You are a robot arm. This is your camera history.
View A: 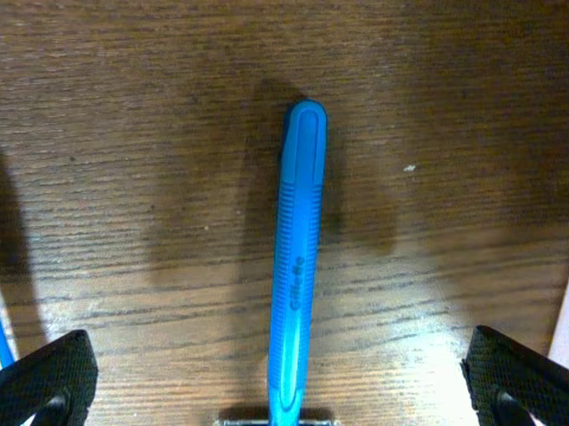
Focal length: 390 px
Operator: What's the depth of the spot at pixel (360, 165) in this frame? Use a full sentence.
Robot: The spot at pixel (360, 165) appears at a camera distance of 10.6 cm.
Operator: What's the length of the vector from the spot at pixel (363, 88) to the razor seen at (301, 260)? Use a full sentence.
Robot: A straight line from the spot at pixel (363, 88) to the razor seen at (301, 260) would be 4.7 cm long.
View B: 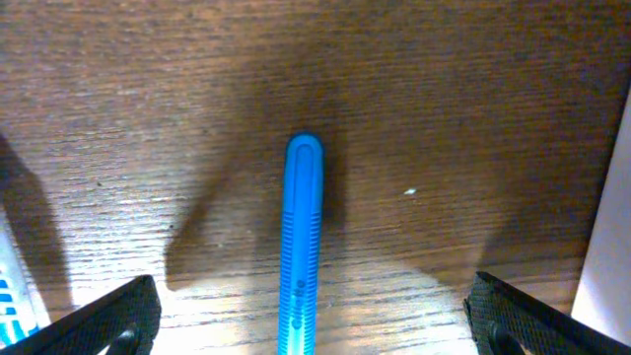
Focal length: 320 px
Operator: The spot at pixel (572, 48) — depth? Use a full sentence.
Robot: The picture puts the spot at pixel (572, 48) at a depth of 8.2 cm.
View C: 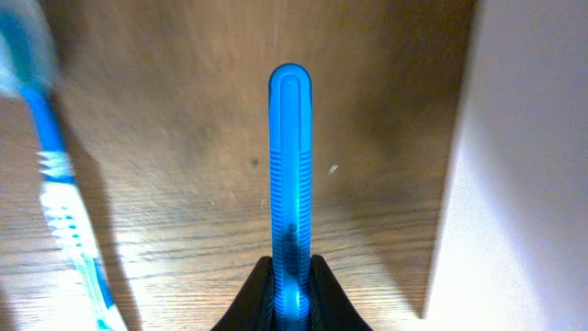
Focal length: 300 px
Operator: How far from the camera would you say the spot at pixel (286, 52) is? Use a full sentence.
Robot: The spot at pixel (286, 52) sits 12.2 cm from the camera.
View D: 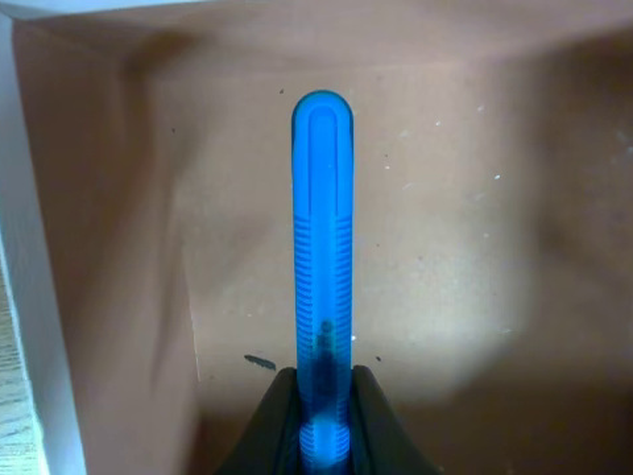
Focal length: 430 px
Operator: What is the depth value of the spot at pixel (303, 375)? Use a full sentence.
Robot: The picture puts the spot at pixel (303, 375) at a depth of 8.1 cm.
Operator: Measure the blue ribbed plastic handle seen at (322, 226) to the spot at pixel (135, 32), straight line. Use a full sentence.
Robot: The real-world distance between the blue ribbed plastic handle seen at (322, 226) and the spot at pixel (135, 32) is approximately 7.8 cm.
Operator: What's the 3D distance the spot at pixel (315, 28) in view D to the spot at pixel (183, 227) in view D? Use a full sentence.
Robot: distance from the spot at pixel (315, 28) in view D to the spot at pixel (183, 227) in view D is roughly 9.9 cm
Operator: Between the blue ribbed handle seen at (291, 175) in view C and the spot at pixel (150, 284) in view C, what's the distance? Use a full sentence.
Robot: The distance separating the blue ribbed handle seen at (291, 175) in view C and the spot at pixel (150, 284) in view C is roughly 12.6 cm.
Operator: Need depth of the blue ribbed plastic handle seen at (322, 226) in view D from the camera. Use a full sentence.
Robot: In camera coordinates, the blue ribbed plastic handle seen at (322, 226) in view D has a depth of 7.4 cm.
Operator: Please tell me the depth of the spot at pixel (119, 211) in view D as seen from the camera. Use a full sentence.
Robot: Measured from the camera, the spot at pixel (119, 211) in view D is 13.5 cm away.
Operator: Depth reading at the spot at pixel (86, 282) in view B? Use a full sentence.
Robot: The spot at pixel (86, 282) in view B sits 10.2 cm from the camera.
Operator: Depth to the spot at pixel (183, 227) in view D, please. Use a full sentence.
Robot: The camera sees the spot at pixel (183, 227) in view D at a depth of 18.0 cm.
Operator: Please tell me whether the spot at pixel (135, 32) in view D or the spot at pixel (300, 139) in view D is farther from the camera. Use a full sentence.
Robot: Looking at the spot at pixel (135, 32) in view D and the spot at pixel (300, 139) in view D, the one further back is the spot at pixel (135, 32) in view D.
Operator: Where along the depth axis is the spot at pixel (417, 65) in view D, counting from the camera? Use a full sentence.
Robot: Along the camera's viewing axis, the spot at pixel (417, 65) in view D is 16.2 cm out.
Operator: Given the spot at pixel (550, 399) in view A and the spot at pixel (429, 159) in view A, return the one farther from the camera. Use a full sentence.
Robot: Comparing the spot at pixel (550, 399) in view A with the spot at pixel (429, 159) in view A, the object at greater depth is the spot at pixel (429, 159) in view A.
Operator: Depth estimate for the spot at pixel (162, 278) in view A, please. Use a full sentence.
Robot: In camera coordinates, the spot at pixel (162, 278) in view A has a depth of 11.2 cm.
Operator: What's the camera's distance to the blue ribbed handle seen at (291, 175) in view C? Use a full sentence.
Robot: The blue ribbed handle seen at (291, 175) in view C lies at roughly 7.4 cm from the camera.
